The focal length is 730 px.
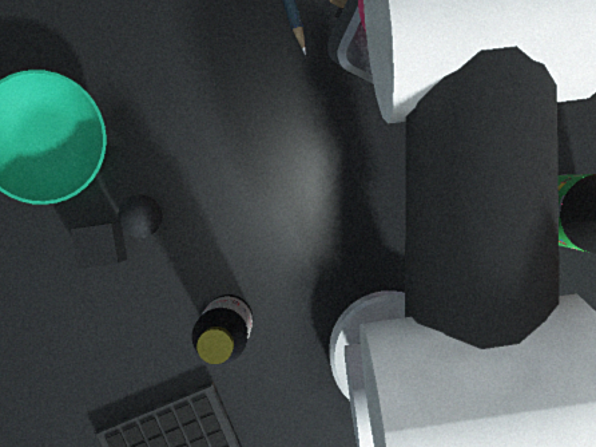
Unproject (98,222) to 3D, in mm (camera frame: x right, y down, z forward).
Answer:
(-201, 0, 746)

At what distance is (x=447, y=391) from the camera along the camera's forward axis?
0.299 metres

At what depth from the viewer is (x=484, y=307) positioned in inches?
12.25

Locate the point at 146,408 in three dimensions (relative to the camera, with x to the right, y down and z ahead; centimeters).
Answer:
(-15.7, 19.1, 75.4)

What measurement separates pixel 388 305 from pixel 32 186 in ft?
1.206

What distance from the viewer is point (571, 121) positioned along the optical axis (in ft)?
2.437

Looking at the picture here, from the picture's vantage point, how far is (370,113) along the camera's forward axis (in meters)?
0.742

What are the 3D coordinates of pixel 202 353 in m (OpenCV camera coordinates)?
(-0.081, 0.111, 0.620)

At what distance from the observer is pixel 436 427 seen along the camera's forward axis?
294mm

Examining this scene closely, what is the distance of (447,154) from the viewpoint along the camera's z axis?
1.068 feet

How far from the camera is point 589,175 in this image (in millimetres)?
620

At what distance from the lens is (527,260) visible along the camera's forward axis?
31.5 centimetres

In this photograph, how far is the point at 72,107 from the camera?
732mm
